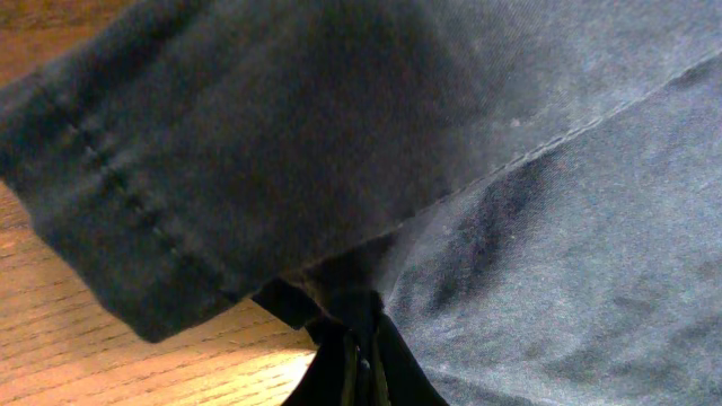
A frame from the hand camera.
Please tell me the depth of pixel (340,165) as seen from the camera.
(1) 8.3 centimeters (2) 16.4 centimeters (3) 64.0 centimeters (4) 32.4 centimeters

(1)

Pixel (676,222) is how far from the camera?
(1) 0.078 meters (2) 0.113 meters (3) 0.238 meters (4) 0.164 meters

(2)

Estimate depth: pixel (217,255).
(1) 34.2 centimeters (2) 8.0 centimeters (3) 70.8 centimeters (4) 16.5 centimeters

(2)

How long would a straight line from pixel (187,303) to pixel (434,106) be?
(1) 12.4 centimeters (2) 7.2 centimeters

(2)

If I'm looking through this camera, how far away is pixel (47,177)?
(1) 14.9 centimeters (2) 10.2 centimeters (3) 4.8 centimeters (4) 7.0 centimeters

(4)

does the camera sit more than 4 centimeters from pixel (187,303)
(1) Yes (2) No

(1)

